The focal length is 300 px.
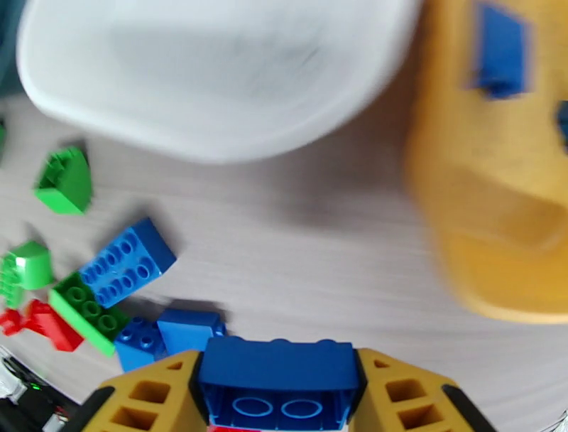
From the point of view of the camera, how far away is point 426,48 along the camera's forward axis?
11.8 centimetres

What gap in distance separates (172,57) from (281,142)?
10.0 centimetres

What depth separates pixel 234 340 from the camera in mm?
82

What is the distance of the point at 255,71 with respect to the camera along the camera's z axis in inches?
5.07

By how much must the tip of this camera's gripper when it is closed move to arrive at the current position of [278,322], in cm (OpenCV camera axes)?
(-0.4, 1.4, 8.3)

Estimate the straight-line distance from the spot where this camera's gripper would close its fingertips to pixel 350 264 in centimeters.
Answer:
7.9

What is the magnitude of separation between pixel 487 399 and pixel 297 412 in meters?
0.243

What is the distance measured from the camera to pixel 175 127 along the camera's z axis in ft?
0.262

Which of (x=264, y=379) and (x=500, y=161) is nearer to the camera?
(x=264, y=379)

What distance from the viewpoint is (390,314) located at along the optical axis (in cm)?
16.3

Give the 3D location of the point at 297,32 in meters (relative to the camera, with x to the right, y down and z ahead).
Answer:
(0.007, -0.087, 0.119)

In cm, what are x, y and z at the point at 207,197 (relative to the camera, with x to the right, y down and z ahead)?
(-3.9, -1.1, 15.5)

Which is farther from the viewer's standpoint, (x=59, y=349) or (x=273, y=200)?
(x=59, y=349)

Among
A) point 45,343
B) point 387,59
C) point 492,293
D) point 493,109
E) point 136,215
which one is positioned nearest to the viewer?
point 387,59

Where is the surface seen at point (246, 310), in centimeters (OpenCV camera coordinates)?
(-2.1, 5.4, 17.3)

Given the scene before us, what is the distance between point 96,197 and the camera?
0.164m

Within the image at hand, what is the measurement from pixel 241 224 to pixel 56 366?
329 millimetres

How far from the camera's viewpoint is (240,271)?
0.166 meters

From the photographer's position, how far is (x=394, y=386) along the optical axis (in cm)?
6.8

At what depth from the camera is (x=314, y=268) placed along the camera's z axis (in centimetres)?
16.0

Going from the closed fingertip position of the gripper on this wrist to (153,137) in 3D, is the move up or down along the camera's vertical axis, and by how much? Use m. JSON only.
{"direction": "up", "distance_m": 0.073}

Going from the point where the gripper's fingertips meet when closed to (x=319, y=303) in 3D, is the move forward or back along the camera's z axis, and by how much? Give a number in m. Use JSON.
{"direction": "forward", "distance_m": 0.076}

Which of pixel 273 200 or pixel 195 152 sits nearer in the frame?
pixel 195 152

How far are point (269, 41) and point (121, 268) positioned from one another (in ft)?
0.478

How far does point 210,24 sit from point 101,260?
146 mm

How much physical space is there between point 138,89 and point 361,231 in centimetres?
13.9

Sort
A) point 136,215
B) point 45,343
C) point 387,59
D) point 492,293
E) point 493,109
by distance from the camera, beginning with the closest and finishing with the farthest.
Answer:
point 387,59, point 492,293, point 493,109, point 136,215, point 45,343
